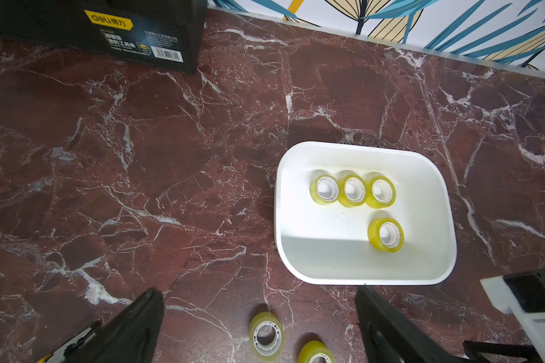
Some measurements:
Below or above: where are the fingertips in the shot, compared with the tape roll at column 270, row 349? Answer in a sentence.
In the shot, the fingertips are above the tape roll at column 270, row 349.

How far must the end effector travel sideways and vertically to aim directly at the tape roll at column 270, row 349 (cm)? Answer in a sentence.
The planar move that aligns the end effector with the tape roll at column 270, row 349 is 1.4 cm right and 20.6 cm down.

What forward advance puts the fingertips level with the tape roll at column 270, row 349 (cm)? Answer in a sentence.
The along-axis distance from the fingertips to the tape roll at column 270, row 349 works out to 7.6 cm.

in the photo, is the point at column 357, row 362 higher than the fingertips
No.

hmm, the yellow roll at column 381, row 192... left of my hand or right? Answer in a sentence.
Compared with the jaws, the yellow roll at column 381, row 192 is off to the right.

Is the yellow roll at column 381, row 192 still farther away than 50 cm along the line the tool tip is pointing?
no

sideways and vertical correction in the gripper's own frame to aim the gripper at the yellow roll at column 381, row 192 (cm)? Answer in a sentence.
The sideways and vertical offset from the gripper's axis to the yellow roll at column 381, row 192 is 19.6 cm right and 7.6 cm down.

